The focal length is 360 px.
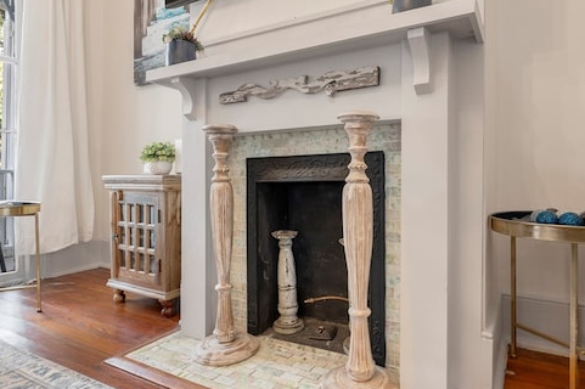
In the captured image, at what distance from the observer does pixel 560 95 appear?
1.53 m

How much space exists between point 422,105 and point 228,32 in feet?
3.80

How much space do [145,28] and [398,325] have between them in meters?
2.99

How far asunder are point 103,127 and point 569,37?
353cm

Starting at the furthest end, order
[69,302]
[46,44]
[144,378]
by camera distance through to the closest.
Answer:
[46,44]
[69,302]
[144,378]

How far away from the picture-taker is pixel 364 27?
1252 millimetres

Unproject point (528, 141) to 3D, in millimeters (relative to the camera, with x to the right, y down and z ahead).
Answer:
(1134, -255, 1614)

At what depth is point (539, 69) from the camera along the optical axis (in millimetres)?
1572

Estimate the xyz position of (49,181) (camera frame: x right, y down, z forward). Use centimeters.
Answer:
(-188, -10, 298)

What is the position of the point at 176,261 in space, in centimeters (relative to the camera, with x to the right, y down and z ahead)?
(-70, 41, 228)

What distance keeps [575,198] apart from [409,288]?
0.93 metres

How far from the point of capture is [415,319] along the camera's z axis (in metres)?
1.31

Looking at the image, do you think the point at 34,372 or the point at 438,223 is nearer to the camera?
the point at 438,223

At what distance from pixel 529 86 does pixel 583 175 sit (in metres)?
0.48

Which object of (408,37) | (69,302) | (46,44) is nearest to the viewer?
(408,37)

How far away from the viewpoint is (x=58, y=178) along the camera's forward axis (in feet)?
9.93

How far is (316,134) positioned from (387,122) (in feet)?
1.17

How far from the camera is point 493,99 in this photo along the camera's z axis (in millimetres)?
1534

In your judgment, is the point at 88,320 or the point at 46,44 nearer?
the point at 88,320

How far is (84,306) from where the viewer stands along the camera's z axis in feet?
7.92

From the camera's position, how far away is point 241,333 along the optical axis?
1781 millimetres

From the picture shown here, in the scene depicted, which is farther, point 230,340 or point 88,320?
point 88,320

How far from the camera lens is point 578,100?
4.90 ft
